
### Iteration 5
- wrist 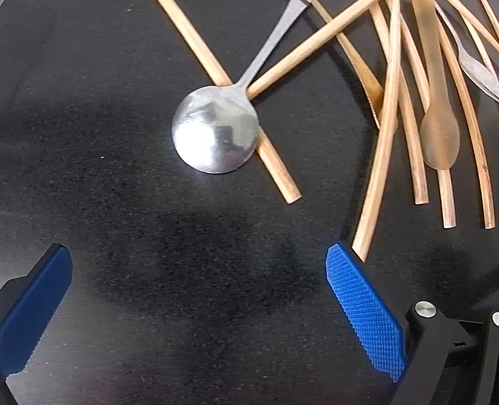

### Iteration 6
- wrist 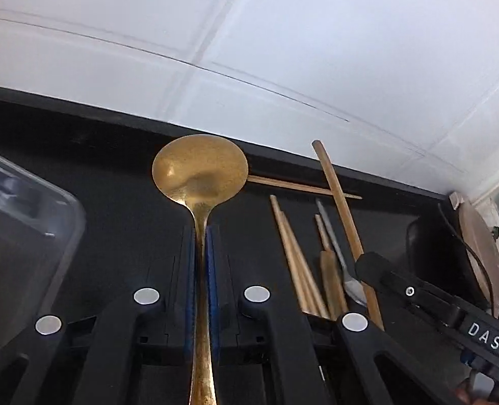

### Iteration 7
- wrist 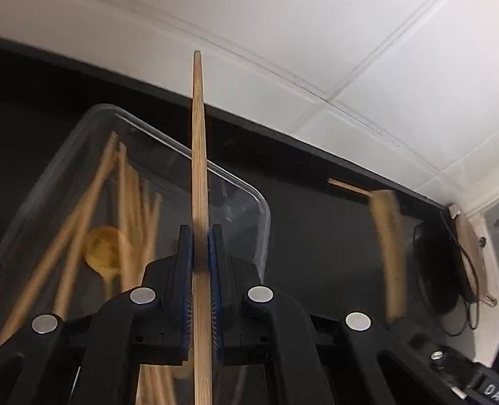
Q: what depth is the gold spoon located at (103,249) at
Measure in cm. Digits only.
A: 24.5
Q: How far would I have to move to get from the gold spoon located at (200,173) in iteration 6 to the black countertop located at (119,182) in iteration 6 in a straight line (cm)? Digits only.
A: 22.3
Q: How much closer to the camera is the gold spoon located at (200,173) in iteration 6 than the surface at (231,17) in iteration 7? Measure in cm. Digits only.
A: 13.2
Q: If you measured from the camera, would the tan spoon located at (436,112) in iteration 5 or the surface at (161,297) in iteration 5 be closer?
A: surface at (161,297) in iteration 5
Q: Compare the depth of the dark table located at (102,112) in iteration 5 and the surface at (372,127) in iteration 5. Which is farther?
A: surface at (372,127) in iteration 5
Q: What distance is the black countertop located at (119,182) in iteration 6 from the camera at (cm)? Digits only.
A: 32.2
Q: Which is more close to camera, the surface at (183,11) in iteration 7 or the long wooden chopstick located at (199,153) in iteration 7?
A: long wooden chopstick located at (199,153) in iteration 7
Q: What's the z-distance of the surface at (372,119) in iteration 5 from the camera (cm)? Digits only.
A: 18.1
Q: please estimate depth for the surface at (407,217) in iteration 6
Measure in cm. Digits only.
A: 65.8
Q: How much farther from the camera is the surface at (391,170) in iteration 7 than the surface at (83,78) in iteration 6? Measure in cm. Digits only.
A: 29.8
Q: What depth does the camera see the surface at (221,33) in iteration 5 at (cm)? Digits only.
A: 17.1
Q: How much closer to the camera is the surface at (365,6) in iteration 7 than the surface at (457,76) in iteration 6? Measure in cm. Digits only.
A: 15.4
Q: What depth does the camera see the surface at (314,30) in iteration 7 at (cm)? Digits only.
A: 29.2
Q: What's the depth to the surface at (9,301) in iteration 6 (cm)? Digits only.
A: 20.1
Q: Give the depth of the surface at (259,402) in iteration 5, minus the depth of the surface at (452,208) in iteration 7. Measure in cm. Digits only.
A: -67.6
